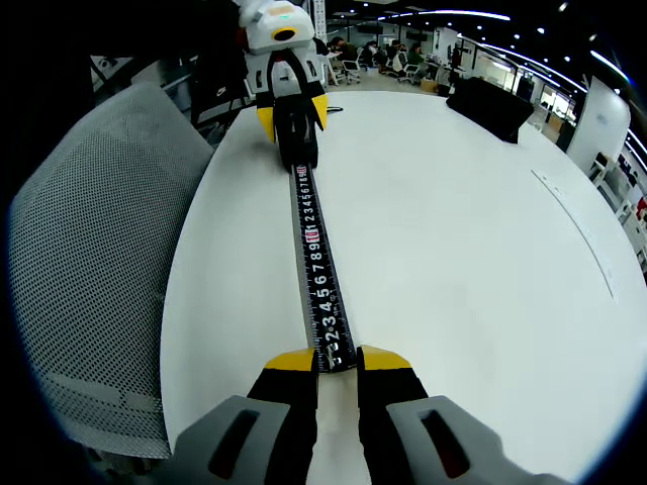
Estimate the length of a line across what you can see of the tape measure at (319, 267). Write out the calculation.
Actual size ~ 2.6 cm
Edges: (298, 273), (332, 264)
Apparent size = sqrt((332 - 298)**2 + (273 - 264)**2) = 35 px
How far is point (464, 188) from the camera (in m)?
0.220
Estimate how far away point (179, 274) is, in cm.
16.5
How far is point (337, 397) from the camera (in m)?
0.109
